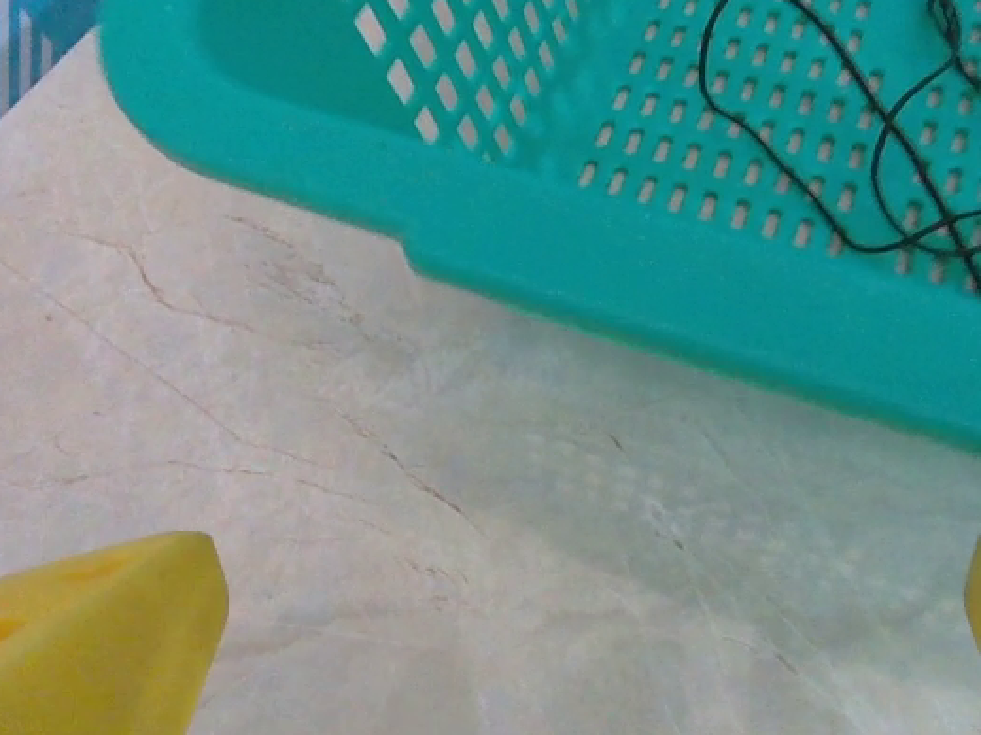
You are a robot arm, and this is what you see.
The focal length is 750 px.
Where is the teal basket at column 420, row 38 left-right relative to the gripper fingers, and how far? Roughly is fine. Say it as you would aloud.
four centimetres left
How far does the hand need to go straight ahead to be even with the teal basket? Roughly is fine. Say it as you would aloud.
ten centimetres
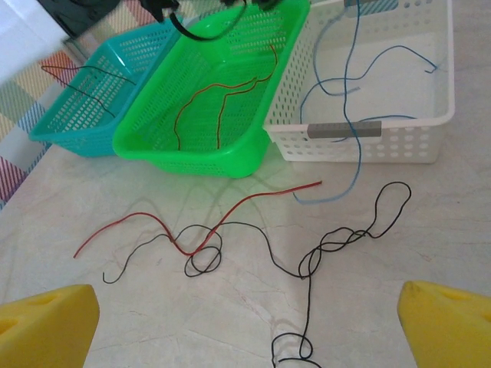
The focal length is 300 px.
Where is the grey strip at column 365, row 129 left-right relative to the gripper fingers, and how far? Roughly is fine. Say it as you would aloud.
thirteen centimetres right
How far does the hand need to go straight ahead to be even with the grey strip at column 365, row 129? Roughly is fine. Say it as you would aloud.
twenty-five centimetres
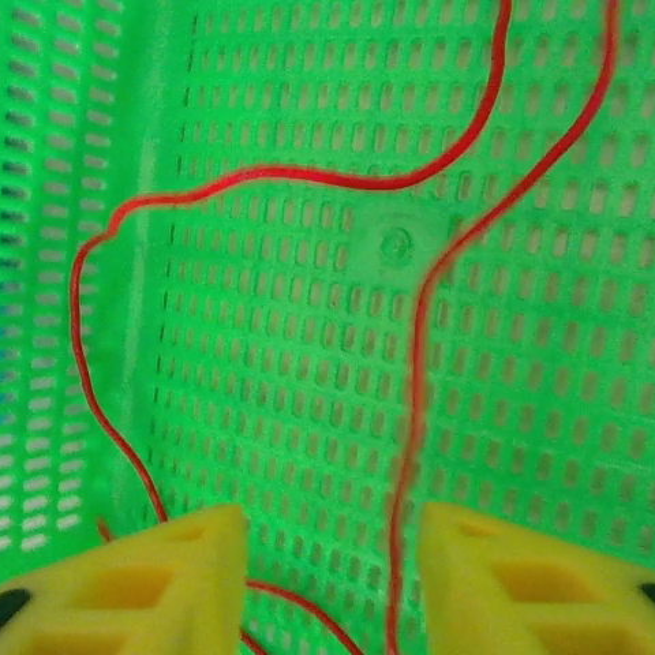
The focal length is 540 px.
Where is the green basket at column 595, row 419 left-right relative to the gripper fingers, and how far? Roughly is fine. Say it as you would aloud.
seven centimetres right
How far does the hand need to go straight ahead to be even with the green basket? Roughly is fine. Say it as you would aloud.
four centimetres
